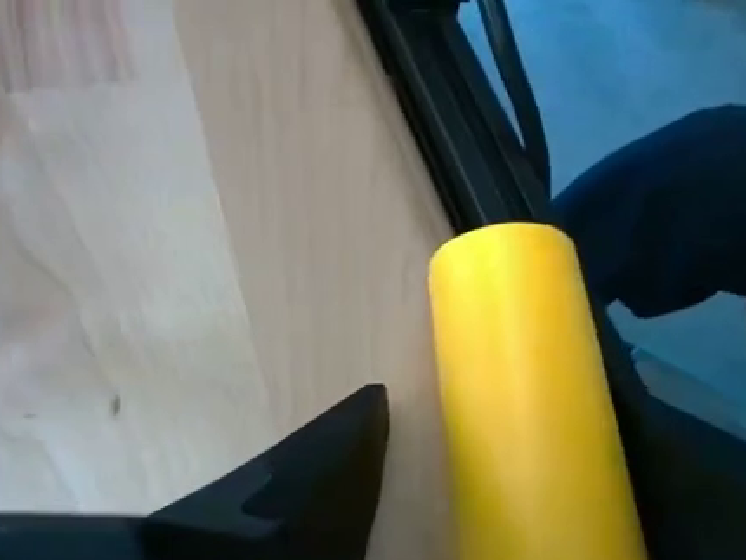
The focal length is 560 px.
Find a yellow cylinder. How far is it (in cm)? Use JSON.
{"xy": [543, 496], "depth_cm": 8.5}
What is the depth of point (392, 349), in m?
0.121
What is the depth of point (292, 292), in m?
0.122
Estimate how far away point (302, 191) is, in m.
0.132
